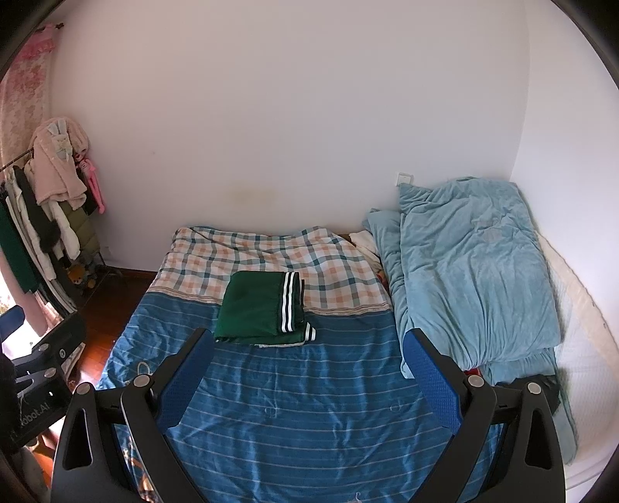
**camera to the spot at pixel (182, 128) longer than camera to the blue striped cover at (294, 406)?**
Yes.

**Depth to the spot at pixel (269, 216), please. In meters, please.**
It's about 1.386 meters away.

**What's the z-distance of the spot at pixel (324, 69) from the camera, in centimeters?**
About 81.9 centimeters from the camera.

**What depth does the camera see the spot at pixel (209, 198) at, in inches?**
It's roughly 50.3 inches from the lens.

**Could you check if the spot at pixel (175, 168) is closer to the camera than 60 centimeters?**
No.

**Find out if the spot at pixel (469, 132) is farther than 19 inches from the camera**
Yes.

